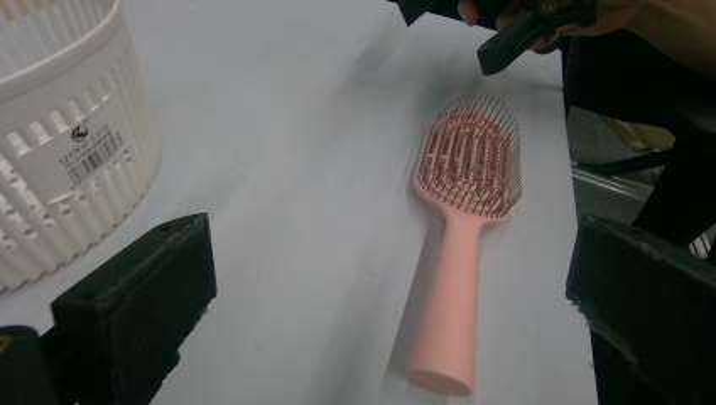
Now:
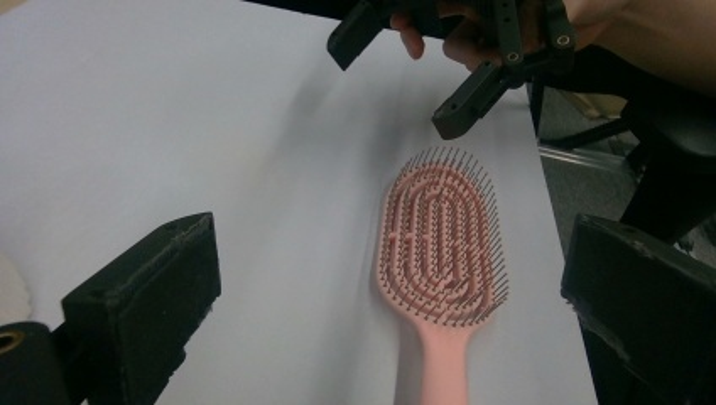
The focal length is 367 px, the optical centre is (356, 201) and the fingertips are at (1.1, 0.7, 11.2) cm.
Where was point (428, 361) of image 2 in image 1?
[447, 235]
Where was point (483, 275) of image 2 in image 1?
[502, 189]
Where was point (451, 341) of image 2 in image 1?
[469, 222]
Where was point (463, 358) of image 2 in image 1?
[477, 239]
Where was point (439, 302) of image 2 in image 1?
[463, 198]
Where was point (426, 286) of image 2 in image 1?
[454, 188]
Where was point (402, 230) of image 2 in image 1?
[438, 152]
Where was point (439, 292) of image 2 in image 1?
[464, 193]
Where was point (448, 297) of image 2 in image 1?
[471, 198]
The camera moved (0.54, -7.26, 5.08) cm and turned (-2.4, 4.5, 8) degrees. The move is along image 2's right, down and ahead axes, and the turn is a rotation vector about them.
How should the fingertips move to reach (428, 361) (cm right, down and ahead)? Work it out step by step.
Same point in image 1: (447, 235)
Lens distortion: small
Without the rotation = (447, 235) rotated by (2.4, -4.5, -8) degrees = (420, 208)
Shift in y = 208 - 361 = -153 px
Pixels from centre = 208 - 201 = 7 px
Depth = (focal length * move down - pixels from centre * move ahead) / shift = (367 * (-7.26) - 7 * 5.08) / (-153) = (-2664.42 - 35.56) / (-153) = -2699.98 / (-153) = 17.6 cm
Right of the camera = (x - centre x) * depth / focal length = (428 - 356) * 17.6 / 367 = 3.5 cm
Down from the camera = (y - centre y) * depth / focal length = (361 - 201) * 17.6 / 367 = 7.7 cm
From the fingertips = (right, down, depth) - fingertips = (3.5, 7.7, 17.6) - (1.1, 0.7, 11.2) = (2.4, 7.0, 6.4) cm
Between the fingers? no
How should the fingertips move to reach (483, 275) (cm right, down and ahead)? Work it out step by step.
Same point in image 1: (502, 189)
Lens distortion: small
Without the rotation = (502, 189) rotated by (2.4, -4.5, -8) degrees = (466, 156)
Shift in y = 156 - 275 = -119 px
Pixels from centre = 156 - 201 = -45 px
Depth = (focal length * move down - pixels from centre * move ahead) / shift = (367 * (-7.26) - (-45) * 5.08) / (-119) = (-2664.42 - (-228.6)) / (-119) = -2435.82 / (-119) = 20.5 cm
Right of the camera = (x - centre x) * depth / focal length = (483 - 356) * 20.5 / 367 = 7.1 cm
Down from the camera = (y - centre y) * depth / focal length = (275 - 201) * 20.5 / 367 = 4.1 cm
From the fingertips = (right, down, depth) - fingertips = (7.1, 4.1, 20.5) - (1.1, 0.7, 11.2) = (6.0, 3.4, 9.3) cm
Between the fingers? no
